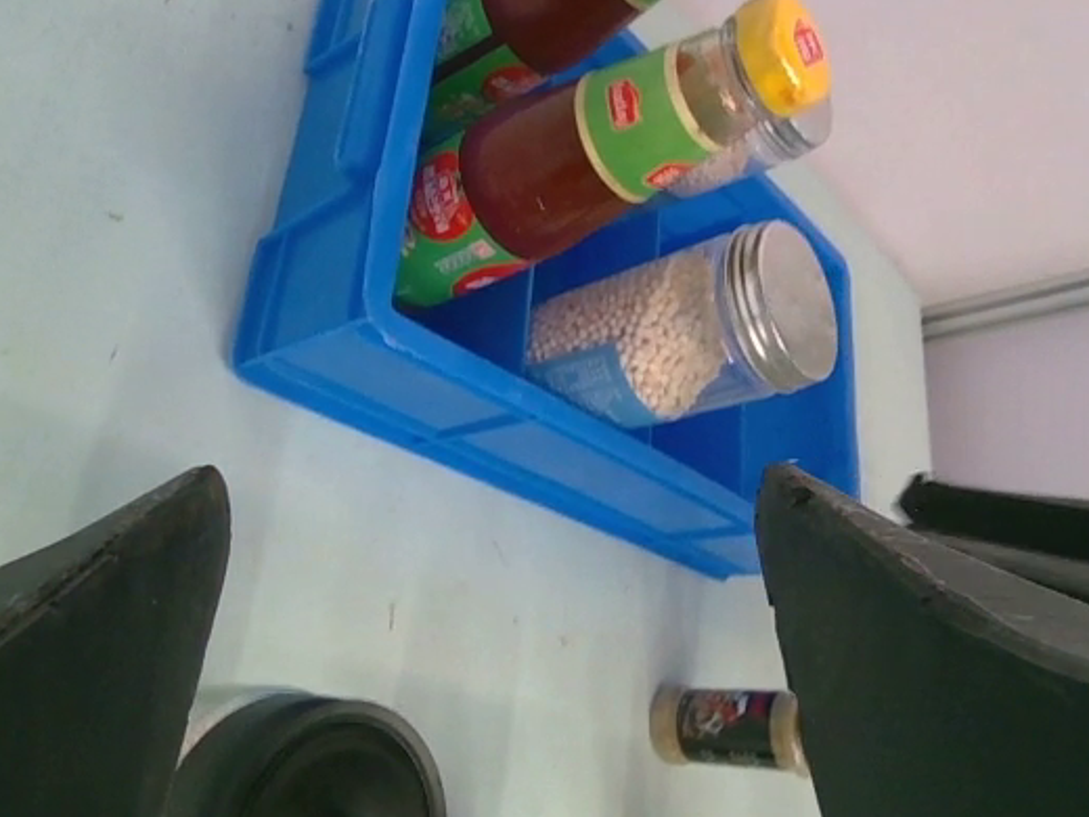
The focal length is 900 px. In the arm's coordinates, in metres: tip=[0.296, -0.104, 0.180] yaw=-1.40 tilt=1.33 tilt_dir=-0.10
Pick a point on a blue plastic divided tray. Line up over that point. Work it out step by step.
Blue plastic divided tray: pixel (419, 378)
Where the gripper would land: (56, 574)
Offset right in the image ≈ 0.083 m
Offset up in the image ≈ 0.067 m
Image right, in the arm's axes = (cos(yaw), sin(yaw)) = (cos(-1.40), sin(-1.40)) = (0.170, -0.985)
Image up, in the arm's axes = (-sin(yaw), cos(yaw)) = (0.985, 0.170)
Move = offset right × image right + offset up × image up = 0.083 × (0.170, -0.985) + 0.067 × (0.985, 0.170) = (0.080, -0.070) m
Goal = tip + move = (0.296, -0.104) + (0.080, -0.070) = (0.376, -0.174) m
Distance to move = √(0.080² + (-0.070)²) = 0.106 m
Lined up before the move (within 0.02 m)? 0.106 ≥ 0.02, so no
